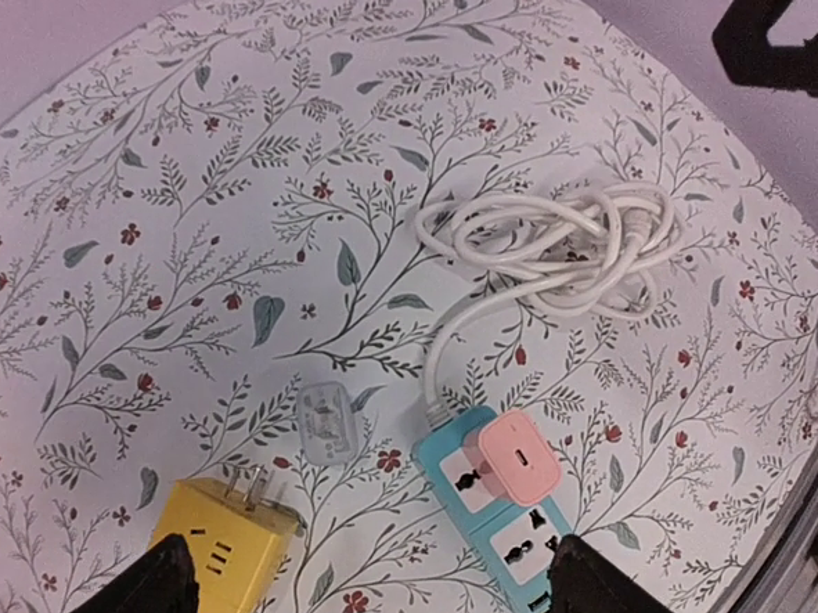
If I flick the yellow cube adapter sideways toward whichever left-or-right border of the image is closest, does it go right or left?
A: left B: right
A

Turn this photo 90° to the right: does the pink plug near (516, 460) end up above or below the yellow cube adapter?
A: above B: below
B

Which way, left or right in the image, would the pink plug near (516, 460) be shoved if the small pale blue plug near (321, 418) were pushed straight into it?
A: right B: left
A

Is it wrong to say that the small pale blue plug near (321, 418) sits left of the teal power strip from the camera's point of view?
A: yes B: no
B

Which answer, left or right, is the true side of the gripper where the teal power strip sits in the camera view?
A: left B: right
B

